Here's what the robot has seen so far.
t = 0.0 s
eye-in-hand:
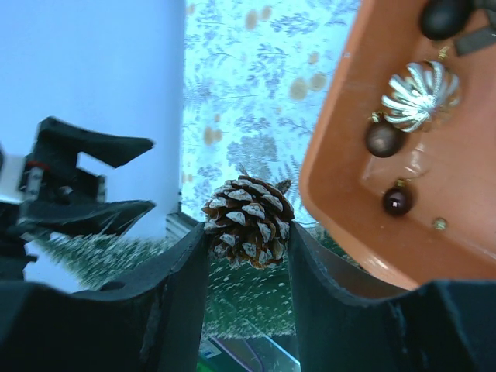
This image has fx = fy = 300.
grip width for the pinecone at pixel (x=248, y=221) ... 1.5 in
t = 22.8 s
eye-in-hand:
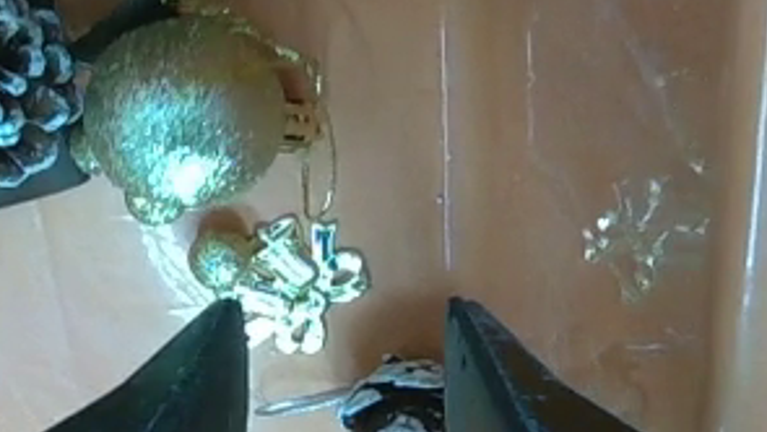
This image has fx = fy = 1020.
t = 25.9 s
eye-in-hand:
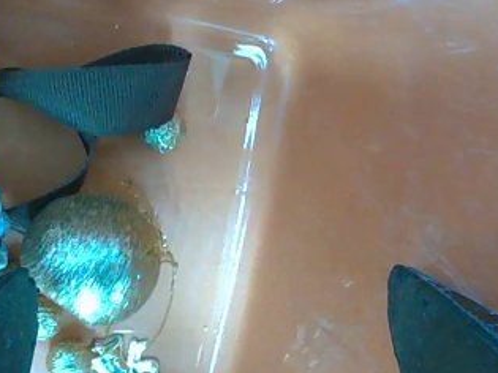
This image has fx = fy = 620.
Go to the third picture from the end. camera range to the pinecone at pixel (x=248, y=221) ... 5.2 in
